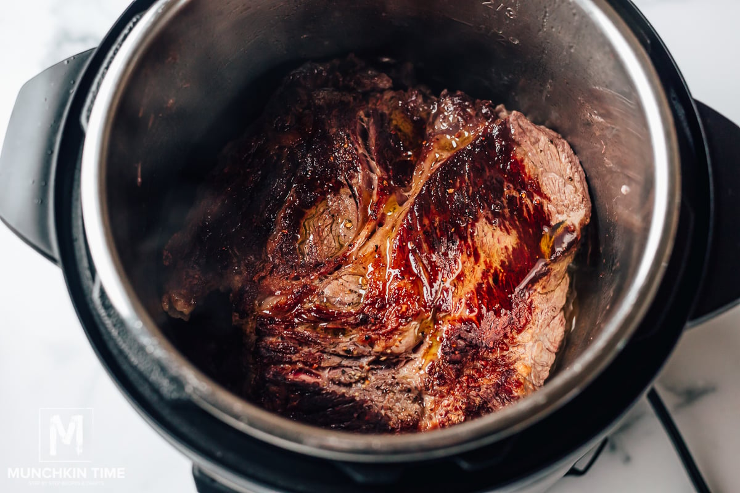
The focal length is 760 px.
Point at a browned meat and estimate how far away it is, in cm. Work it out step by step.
Position in the image: (385, 252)
Endpoints: (171, 240), (568, 260)
Size in the image = sqrt((568 - 171)^2 + (260 - 240)^2) = 398 px
Real size ≈ 18.5 cm
Distance from the camera = focal length * real size / size in the image = 760 * 18.5 / 398 = 35.3 cm
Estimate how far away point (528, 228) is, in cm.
35.1
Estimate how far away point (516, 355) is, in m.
0.34
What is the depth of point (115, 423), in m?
0.41
